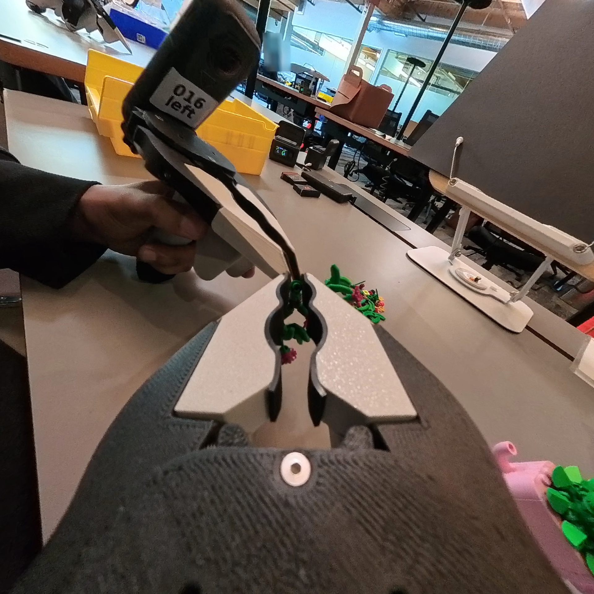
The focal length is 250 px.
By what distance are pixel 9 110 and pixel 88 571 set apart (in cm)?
64.0

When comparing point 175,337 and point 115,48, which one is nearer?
point 175,337

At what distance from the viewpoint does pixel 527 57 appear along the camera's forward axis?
1.286 ft

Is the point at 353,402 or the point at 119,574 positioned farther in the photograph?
the point at 353,402

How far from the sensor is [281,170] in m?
0.647

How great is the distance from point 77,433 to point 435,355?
0.319 meters

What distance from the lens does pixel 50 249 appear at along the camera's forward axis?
0.191 m

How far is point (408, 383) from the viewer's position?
7.2 centimetres

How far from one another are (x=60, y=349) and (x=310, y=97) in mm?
2760

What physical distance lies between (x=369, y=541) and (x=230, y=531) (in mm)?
23

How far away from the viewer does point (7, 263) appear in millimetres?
186

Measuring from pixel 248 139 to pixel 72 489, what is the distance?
1.757ft

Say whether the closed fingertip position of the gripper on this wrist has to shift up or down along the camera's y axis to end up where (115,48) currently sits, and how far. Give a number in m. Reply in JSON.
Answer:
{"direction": "up", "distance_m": 0.859}

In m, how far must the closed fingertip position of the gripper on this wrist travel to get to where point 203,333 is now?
0.077

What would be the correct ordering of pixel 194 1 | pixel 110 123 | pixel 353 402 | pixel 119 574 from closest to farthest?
1. pixel 119 574
2. pixel 353 402
3. pixel 194 1
4. pixel 110 123

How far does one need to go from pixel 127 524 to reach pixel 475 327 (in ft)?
1.439

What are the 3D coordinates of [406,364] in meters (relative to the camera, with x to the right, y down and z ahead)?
(0.034, 0.021, 0.078)

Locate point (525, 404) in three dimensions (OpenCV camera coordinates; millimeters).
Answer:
(252, 118, 275)

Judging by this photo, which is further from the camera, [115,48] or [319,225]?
[115,48]

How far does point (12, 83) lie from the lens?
1.601ft

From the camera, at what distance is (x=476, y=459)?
0.180 ft

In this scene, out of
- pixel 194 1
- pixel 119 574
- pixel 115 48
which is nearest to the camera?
pixel 119 574

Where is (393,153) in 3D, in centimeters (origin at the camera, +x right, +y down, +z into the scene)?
(68.7, -102.5, 178.1)

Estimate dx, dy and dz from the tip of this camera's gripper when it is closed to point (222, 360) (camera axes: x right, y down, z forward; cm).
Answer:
(-2.3, 3.4, -7.4)

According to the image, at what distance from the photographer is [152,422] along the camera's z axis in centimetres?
6.2

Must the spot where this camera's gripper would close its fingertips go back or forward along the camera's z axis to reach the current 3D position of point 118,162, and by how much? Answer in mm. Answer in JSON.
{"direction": "forward", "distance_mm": 230}

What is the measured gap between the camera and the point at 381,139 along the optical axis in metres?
1.719
